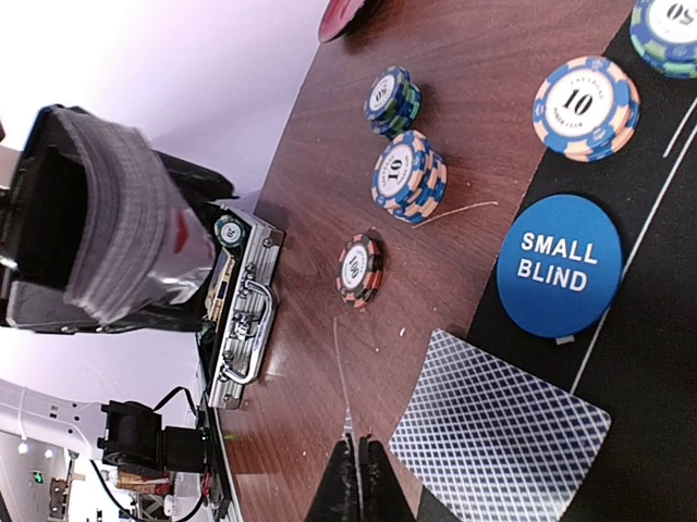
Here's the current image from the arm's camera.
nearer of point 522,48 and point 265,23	point 522,48
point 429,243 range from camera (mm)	178
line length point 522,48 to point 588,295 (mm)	123
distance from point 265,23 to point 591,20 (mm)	483
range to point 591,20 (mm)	112
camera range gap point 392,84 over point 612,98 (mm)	118
